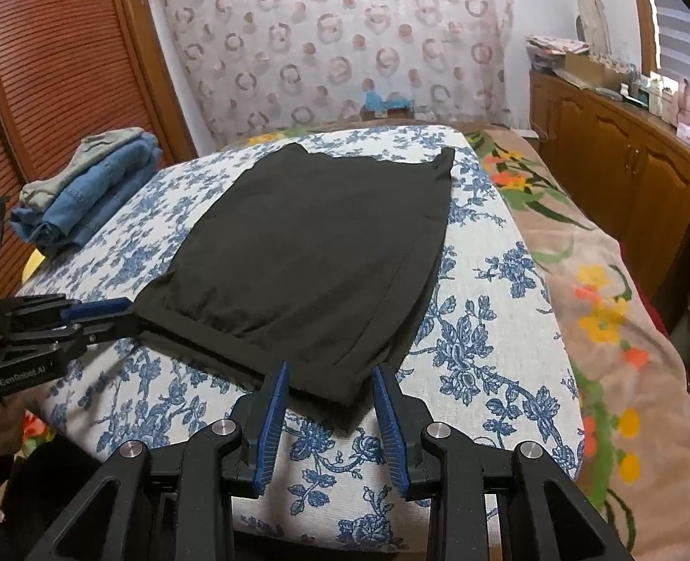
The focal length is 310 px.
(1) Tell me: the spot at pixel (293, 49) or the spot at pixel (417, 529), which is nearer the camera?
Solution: Looks like the spot at pixel (417, 529).
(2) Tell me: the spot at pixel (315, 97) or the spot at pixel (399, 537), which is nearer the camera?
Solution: Looks like the spot at pixel (399, 537).
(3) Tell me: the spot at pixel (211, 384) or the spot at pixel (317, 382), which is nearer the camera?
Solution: Looks like the spot at pixel (317, 382).
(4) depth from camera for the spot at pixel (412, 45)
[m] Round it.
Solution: 1.54 metres, roughly.
